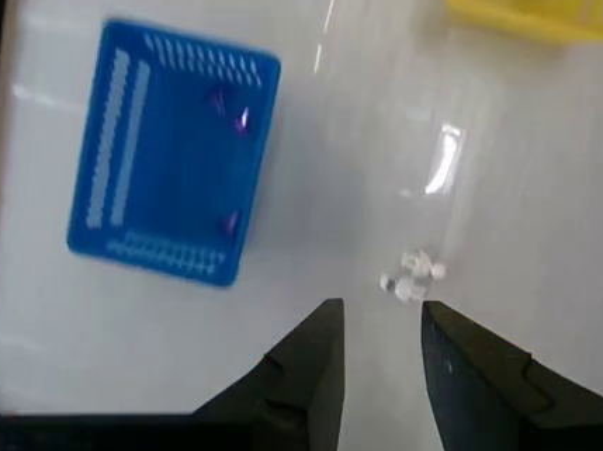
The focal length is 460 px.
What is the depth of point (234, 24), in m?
0.334
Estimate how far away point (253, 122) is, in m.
0.338
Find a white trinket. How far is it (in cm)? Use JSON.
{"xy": [408, 287], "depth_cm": 35.1}
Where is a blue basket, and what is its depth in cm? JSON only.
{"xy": [172, 152], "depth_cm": 34.1}
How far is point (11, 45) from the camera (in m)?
0.337
